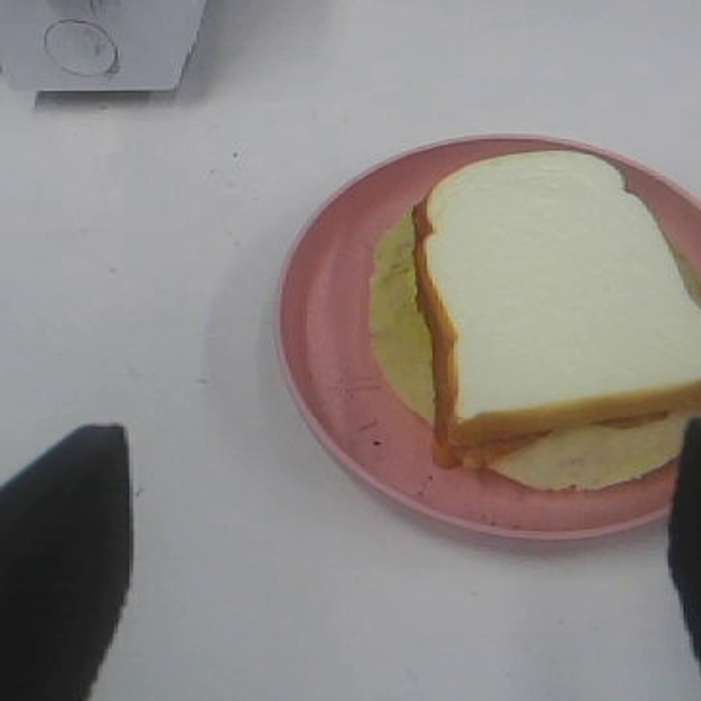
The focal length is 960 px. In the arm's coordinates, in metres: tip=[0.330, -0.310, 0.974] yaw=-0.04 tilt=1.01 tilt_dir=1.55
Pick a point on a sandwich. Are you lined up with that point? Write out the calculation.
Sandwich: at (568, 298)
Where the gripper would land, going straight down: below the picture
Gap right in the picture ~ 0.069 m
Gap up in the picture ~ 0.160 m
Picture right, in the arm's axes = (cos(yaw), sin(yaw)) = (cos(-0.04), sin(-0.04)) = (0.999, -0.040)
Picture up, in the arm's axes = (-sin(yaw), cos(yaw)) = (0.040, 0.999)
Move = gap right * picture right + gap up * picture up = 0.069 * (0.999, -0.040) + 0.160 * (0.040, 0.999) = (0.075, 0.157) m
Target = tip + move = (0.330, -0.310) + (0.075, 0.157) = (0.405, -0.153) m
Distance to move = sqrt(0.075**2 + 0.157**2) = 0.174 m
Lined up (within 0.02 m)? 0.174 >= 0.02, so no
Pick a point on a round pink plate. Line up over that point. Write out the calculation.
Round pink plate: at (336, 335)
Where the gripper would land, going straight down: below the picture
Gap right in the picture ~ -0.025 m
Gap up in the picture ~ 0.172 m
Picture right, in the arm's axes = (cos(yaw), sin(yaw)) = (cos(-0.04), sin(-0.04)) = (0.999, -0.040)
Picture up, in the arm's axes = (-sin(yaw), cos(yaw)) = (0.040, 0.999)
Move = gap right * picture right + gap up * picture up = -0.025 * (0.999, -0.040) + 0.172 * (0.040, 0.999) = (-0.018, 0.173) m
Target = tip + move = (0.330, -0.310) + (-0.018, 0.173) = (0.312, -0.137) m
Distance to move = sqrt((-0.018)**2 + 0.173**2) = 0.174 m
Lined up before the move (within 0.02 m)? 0.174 >= 0.02, so no
